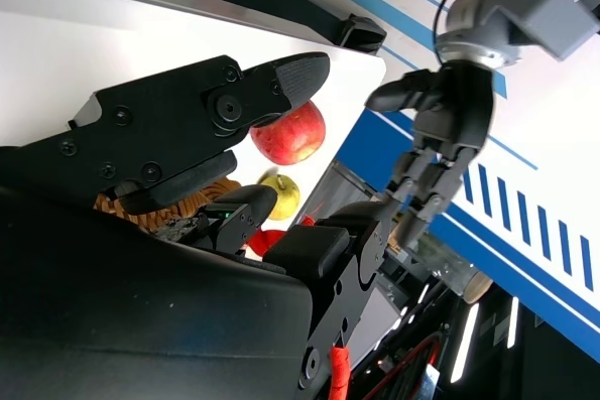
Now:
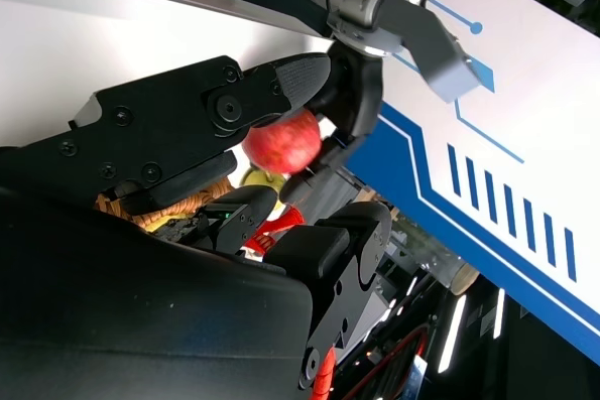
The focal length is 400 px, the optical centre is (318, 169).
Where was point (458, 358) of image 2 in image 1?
[471, 367]
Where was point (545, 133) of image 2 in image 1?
[558, 139]
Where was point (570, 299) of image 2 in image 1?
[586, 308]
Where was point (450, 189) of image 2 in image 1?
[462, 197]
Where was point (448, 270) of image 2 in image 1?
[460, 278]
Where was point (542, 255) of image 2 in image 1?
[557, 263]
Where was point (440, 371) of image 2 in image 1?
[453, 380]
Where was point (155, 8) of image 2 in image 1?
[168, 19]
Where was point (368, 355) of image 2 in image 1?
[379, 363]
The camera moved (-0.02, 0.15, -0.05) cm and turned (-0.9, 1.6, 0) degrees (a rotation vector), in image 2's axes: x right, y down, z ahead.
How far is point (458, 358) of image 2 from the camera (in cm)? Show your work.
Match in image 1: (471, 367)
Lens distortion: small
Corrected for the turn = (471, 367) rotated by (0.9, -1.6, 0) degrees = (457, 357)
Parallax in x = 457 - 458 = -1 px, too small to triangulate
Depth by eye ~ 383.9 cm
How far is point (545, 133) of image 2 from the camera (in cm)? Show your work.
Match in image 1: (558, 139)
Lens distortion: small
Corrected for the turn = (558, 139) rotated by (0.9, -1.6, 0) degrees = (543, 133)
Parallax in x = 543 - 545 = -2 px, too small to triangulate
Depth by eye ~ 102.7 cm
